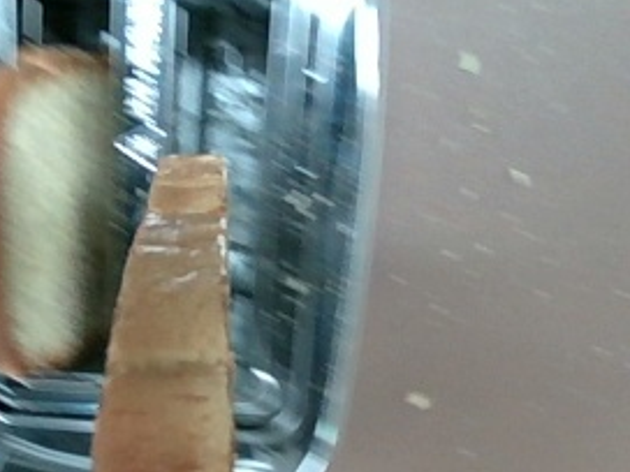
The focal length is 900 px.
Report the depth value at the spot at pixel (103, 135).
0.308 meters
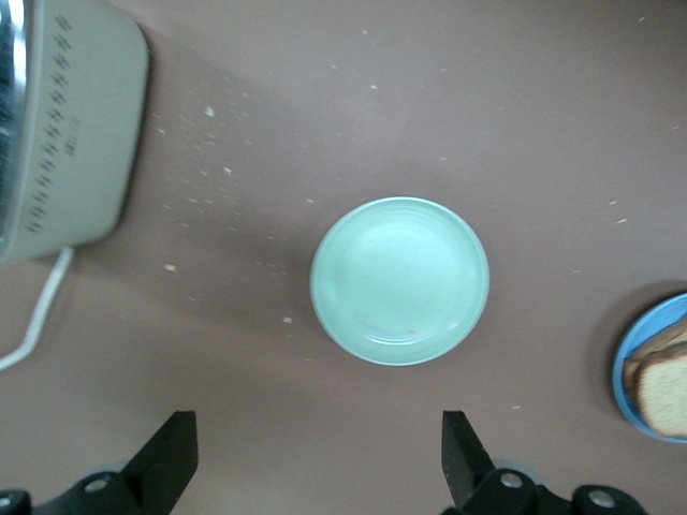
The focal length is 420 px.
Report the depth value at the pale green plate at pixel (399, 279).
0.490 meters
